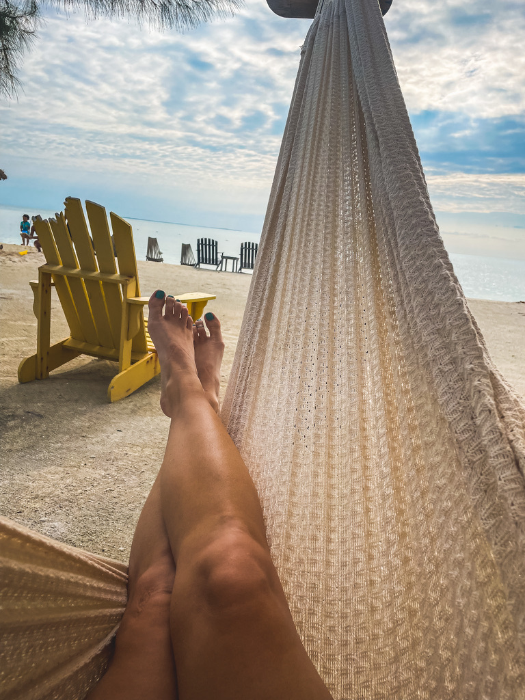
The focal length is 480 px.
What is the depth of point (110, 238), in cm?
204.6
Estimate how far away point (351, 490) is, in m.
0.870
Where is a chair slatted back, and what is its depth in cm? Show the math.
Position in the image: (80, 255)
Edge pixels: (71, 197), (112, 347)
Size in pixels = √((112 − 71)² + (347 − 197)²) = 156 px
Real size ≈ 70.0 cm
Depth = focal length × real size / size in pixels = 480 × 70.0 / 156 = 215.4 cm
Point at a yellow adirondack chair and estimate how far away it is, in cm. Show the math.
Position in the image: (93, 299)
Edge pixels: (68, 197), (119, 398)
Size in pixels = √((119 − 68)² + (398 − 197)²) = 207 px
Real size ≈ 94.0 cm
Depth = focal length × real size / size in pixels = 480 × 94.0 / 207 = 218.0 cm
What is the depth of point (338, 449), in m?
0.919
